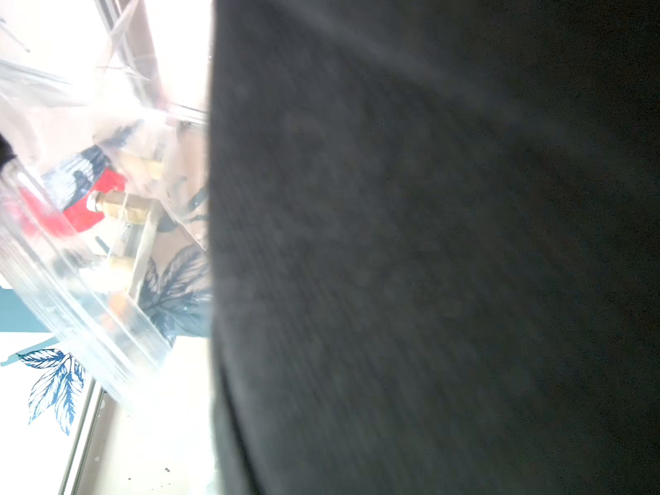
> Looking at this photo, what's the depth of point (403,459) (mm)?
Roughly 58 millimeters.
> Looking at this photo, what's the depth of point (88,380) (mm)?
Roughly 603 millimeters.
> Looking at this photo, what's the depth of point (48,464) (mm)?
Roughly 558 millimeters.
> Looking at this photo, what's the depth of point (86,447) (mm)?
Roughly 581 millimeters.
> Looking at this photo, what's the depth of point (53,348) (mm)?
Roughly 596 millimeters.
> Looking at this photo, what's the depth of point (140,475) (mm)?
Roughly 595 millimeters.
